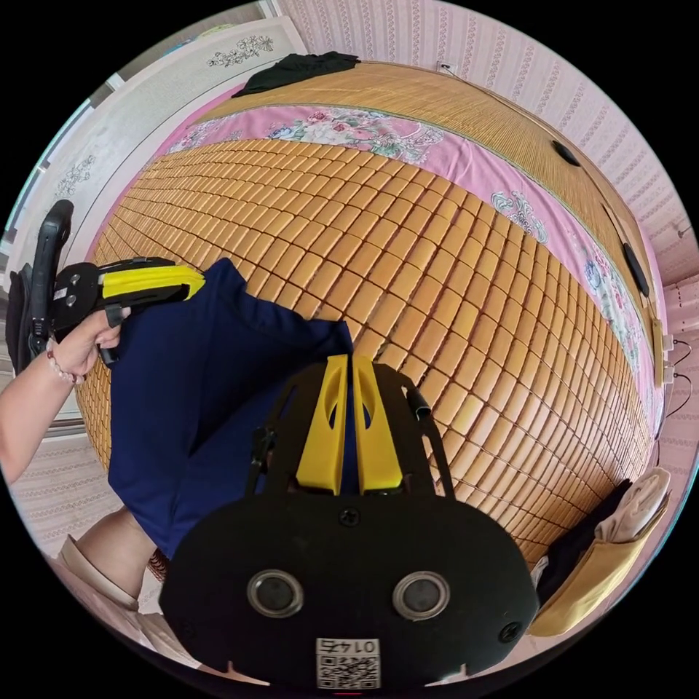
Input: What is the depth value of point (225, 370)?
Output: 18.3 cm
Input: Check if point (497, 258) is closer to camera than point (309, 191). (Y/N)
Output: Y
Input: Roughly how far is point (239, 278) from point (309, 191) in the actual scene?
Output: 13.4 cm
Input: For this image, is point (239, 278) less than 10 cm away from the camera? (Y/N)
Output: N
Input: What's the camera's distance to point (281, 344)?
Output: 18.0 cm
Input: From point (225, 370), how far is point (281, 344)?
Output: 6.8 cm
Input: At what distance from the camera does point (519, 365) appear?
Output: 15.8 cm
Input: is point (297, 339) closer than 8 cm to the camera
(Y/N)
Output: N
